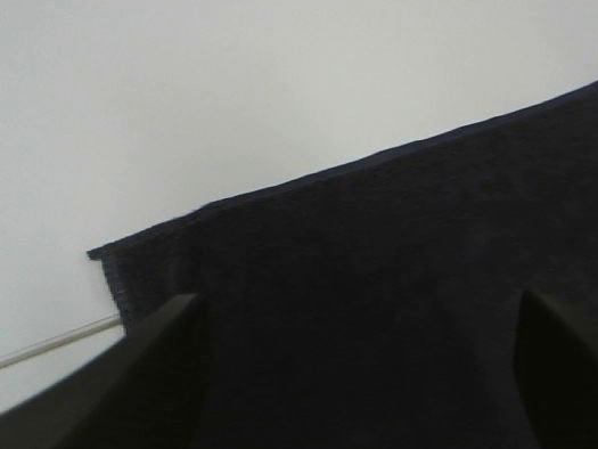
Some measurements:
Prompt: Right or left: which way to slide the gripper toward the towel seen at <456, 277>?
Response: right

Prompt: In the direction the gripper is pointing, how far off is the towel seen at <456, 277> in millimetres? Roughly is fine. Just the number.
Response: 104

